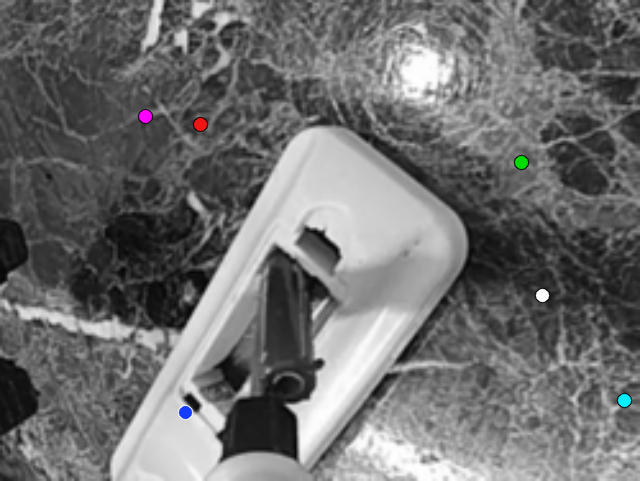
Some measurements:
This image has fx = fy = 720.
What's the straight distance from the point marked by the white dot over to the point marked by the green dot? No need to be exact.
~1 in
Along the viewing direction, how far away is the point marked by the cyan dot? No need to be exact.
About 6 in.
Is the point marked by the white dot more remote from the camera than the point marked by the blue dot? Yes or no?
no
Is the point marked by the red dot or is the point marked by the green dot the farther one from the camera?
That's the point marked by the red dot.
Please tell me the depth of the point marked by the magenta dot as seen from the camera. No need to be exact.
8 in from the camera.
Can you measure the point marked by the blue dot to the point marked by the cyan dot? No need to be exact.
Roughly 4 in.
